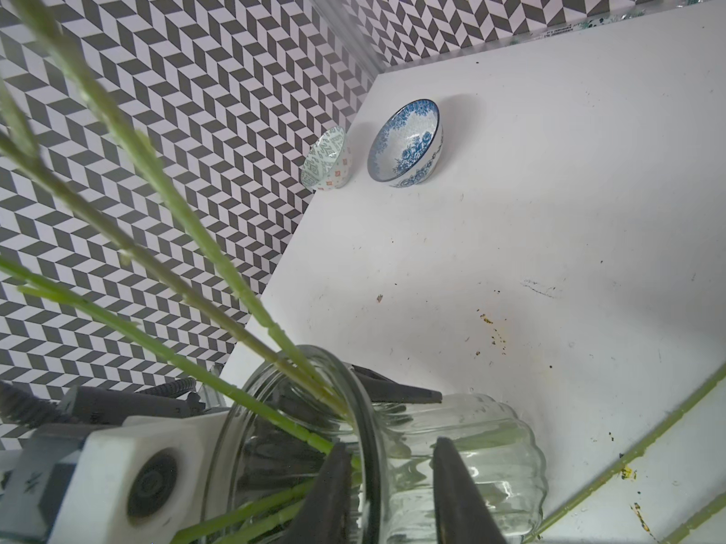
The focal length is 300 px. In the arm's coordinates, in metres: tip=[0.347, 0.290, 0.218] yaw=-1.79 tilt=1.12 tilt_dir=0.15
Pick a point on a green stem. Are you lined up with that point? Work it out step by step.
Green stem: at (694, 401)
Going straight down, the gripper lands at: (364, 452)
Offset right in the image ≈ 0.111 m
Offset up in the image ≈ 0.033 m
Image right, in the arm's axes = (cos(yaw), sin(yaw)) = (cos(-1.79), sin(-1.79)) = (-0.217, -0.976)
Image up, in the arm's axes = (-sin(yaw), cos(yaw)) = (0.976, -0.217)
Move = offset right × image right + offset up × image up = 0.111 × (-0.217, -0.976) + 0.033 × (0.976, -0.217) = (0.008, -0.115) m
Goal = tip + move = (0.347, 0.290) + (0.008, -0.115) = (0.355, 0.175) m
Distance to move = √(0.008² + (-0.115)²) = 0.115 m
Lined up (within 0.02 m)? 0.115 ≥ 0.02, so no
